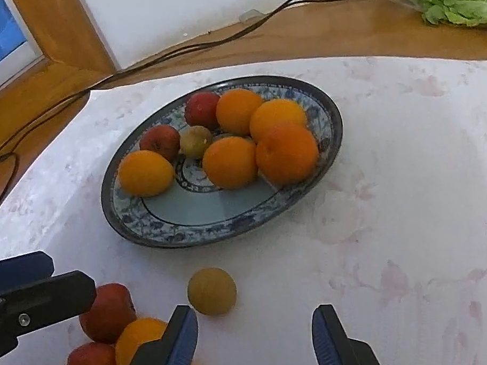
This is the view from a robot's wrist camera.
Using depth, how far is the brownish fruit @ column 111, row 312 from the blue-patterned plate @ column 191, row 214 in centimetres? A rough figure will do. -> Approximately 8 centimetres
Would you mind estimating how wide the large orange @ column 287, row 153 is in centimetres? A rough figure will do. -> Approximately 3 centimetres
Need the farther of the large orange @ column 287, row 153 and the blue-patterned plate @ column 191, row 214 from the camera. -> The blue-patterned plate
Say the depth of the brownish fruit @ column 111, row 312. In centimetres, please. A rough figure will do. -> Approximately 15 centimetres
